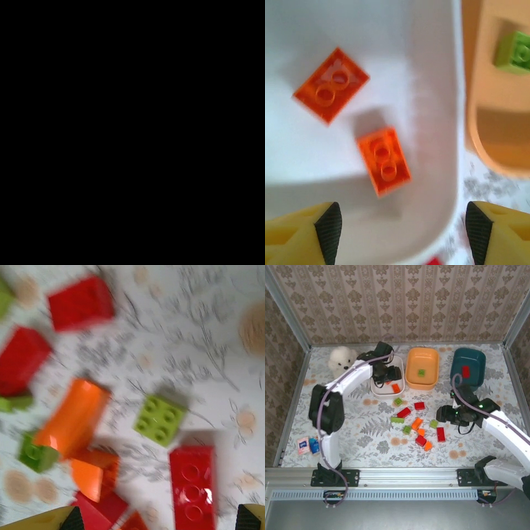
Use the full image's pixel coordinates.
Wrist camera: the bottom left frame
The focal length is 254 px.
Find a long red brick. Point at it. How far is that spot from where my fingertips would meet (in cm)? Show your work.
Where the fingertips would meet: pixel (159, 516), depth ≈ 9.3 cm
Long red brick: pixel (191, 488), depth ≈ 18.6 cm
Ahead = object depth − fingertip depth = 18.6 − 9.3 = 9.3 cm
Right of the fingertips ≈ 2.5 cm
Down from the fingertips ≈ 1.5 cm
Total distance = √(ahead² + right² + down²) = √(9.3² + 2.5² + 1.5²) = 9.7 cm
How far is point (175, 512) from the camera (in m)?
0.193
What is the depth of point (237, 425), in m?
0.191
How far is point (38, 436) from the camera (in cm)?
21.3
